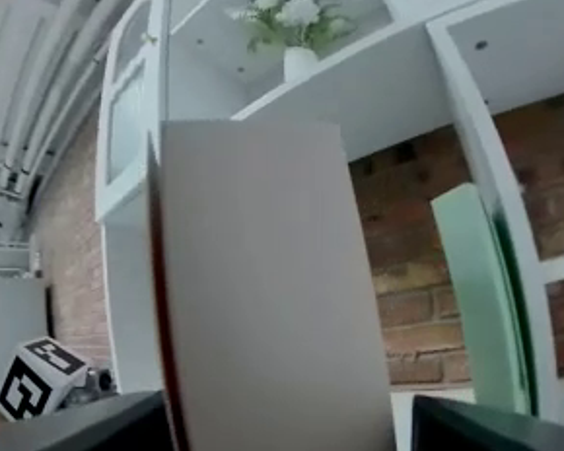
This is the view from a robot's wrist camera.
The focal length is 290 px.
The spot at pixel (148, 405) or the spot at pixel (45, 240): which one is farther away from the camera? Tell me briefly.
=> Probably the spot at pixel (45, 240).
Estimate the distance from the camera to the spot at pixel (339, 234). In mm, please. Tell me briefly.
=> Around 85 millimetres.
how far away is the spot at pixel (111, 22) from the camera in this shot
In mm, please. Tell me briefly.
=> The spot at pixel (111, 22) sits about 1305 millimetres away.
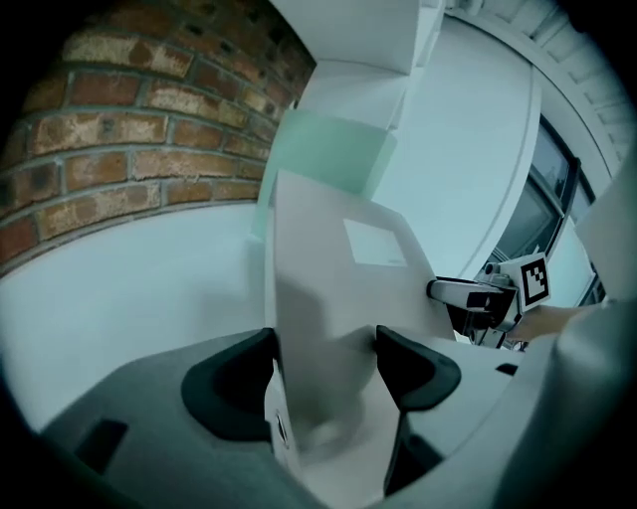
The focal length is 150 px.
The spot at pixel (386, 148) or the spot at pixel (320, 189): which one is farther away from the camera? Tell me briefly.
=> Probably the spot at pixel (386, 148).
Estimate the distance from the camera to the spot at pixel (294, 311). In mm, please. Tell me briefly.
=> Around 83 millimetres.
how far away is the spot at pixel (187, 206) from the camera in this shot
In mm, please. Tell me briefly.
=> The spot at pixel (187, 206) sits about 256 millimetres away.
